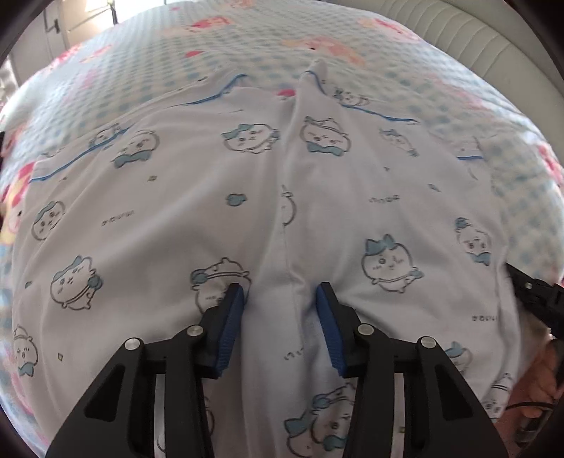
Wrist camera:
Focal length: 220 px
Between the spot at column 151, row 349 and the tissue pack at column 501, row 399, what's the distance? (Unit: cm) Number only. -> No tissue pack in this image.
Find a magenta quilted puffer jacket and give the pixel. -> No magenta quilted puffer jacket in this image.
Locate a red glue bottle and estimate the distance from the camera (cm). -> Red glue bottle not found.
